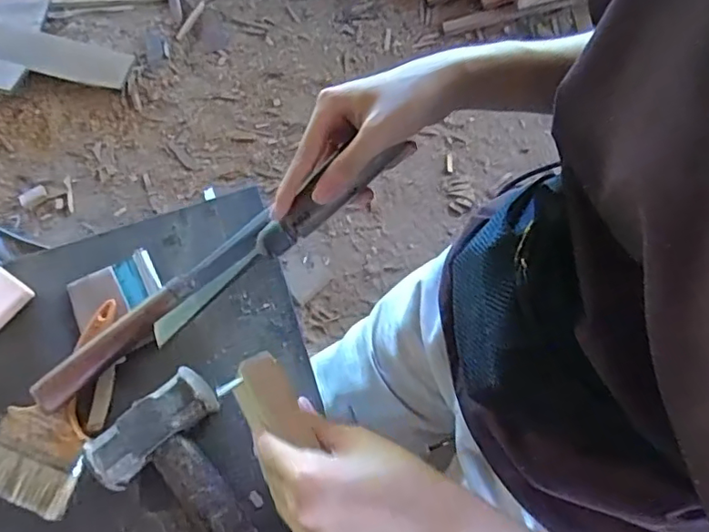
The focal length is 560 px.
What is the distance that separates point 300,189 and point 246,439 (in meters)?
0.25

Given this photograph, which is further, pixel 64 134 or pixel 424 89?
pixel 64 134

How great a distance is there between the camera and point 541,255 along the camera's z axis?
1.321 feet

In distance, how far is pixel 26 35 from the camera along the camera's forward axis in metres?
1.62

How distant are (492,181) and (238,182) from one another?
0.67 meters

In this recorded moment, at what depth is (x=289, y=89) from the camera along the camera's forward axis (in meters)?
1.56

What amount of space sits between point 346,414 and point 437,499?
0.29 m

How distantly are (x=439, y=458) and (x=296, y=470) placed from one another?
1.051ft

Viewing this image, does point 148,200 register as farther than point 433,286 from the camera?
Yes

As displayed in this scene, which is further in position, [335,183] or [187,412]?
[187,412]

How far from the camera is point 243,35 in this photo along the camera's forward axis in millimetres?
1666

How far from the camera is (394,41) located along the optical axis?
1636 millimetres

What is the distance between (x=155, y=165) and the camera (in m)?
1.53

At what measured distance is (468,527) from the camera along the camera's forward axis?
31.8 centimetres

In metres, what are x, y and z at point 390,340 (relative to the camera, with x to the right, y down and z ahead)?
(0.038, 0.078, 0.584)

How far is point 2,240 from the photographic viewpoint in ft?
4.73

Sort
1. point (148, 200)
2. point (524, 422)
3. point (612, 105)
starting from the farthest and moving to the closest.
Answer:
point (148, 200)
point (524, 422)
point (612, 105)

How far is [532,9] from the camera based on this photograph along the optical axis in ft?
5.09

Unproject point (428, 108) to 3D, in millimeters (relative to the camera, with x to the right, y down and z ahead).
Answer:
(49, -104, 368)

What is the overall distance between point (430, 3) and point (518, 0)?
26.0cm

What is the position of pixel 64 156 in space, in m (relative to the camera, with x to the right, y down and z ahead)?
(-0.815, -0.308, 1.561)

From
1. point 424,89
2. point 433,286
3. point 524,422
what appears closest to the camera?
point 424,89

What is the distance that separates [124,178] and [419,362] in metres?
1.22
